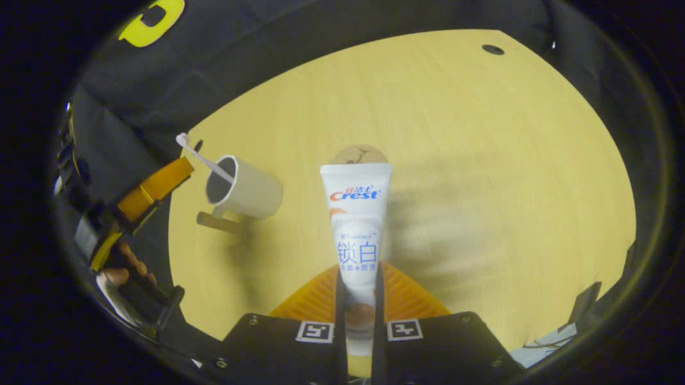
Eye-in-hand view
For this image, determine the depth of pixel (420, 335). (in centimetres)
Looks like 6.0 cm.
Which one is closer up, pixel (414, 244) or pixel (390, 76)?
Going with pixel (414, 244).
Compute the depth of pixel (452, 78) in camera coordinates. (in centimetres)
That's 28.5 cm.
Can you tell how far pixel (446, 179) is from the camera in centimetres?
Looks like 24.6 cm.
